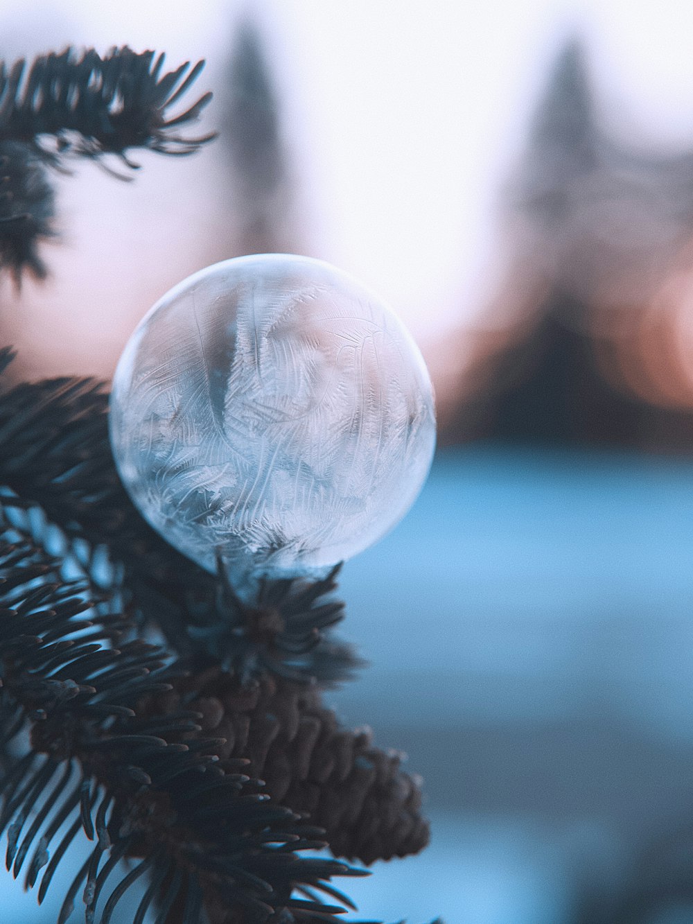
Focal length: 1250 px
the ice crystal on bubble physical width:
55 millimetres
